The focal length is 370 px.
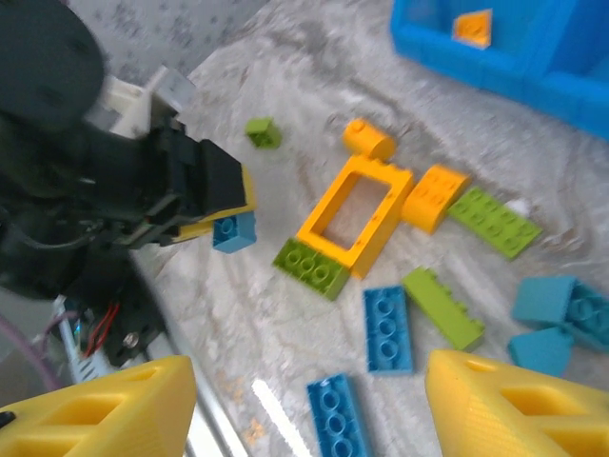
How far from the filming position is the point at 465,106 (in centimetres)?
36.5

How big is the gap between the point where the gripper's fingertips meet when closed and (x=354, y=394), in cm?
20.6

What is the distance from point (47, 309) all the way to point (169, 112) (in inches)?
13.85

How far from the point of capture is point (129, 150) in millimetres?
234

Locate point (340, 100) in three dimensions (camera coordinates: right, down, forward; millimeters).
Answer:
(40, -151, 437)

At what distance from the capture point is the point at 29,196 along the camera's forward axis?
0.198 metres

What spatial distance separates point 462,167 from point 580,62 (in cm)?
12.2

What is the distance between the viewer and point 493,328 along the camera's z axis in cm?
26.7

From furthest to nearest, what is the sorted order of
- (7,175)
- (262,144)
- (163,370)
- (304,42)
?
(304,42), (262,144), (7,175), (163,370)

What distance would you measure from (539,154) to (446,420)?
30.4 cm

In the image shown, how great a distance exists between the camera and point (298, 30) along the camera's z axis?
538 millimetres

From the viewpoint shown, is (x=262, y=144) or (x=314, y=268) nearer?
(x=314, y=268)

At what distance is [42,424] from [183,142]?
210 mm

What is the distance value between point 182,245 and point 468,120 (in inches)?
13.09

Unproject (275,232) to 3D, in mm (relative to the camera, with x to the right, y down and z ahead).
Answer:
(-31, 4, 384)

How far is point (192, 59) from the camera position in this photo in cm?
65.2

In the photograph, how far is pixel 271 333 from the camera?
333 mm

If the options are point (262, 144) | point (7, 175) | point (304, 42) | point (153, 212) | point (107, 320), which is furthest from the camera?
point (304, 42)

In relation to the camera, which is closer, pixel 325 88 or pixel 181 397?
pixel 181 397

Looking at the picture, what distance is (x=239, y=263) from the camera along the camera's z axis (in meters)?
0.384

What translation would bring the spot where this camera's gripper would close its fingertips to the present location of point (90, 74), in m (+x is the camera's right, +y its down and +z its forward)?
(-0.091, -0.100, 0.061)

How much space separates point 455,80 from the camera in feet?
1.263

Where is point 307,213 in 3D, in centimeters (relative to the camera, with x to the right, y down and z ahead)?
(0.2, -1.5, 38.0)

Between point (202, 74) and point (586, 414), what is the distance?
629 mm

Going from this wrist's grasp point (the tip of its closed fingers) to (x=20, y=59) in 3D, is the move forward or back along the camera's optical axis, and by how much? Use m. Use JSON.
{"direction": "forward", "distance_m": 0.042}

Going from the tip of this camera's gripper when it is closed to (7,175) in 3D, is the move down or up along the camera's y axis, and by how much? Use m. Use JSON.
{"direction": "up", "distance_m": 0.061}

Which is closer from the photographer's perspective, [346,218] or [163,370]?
[163,370]
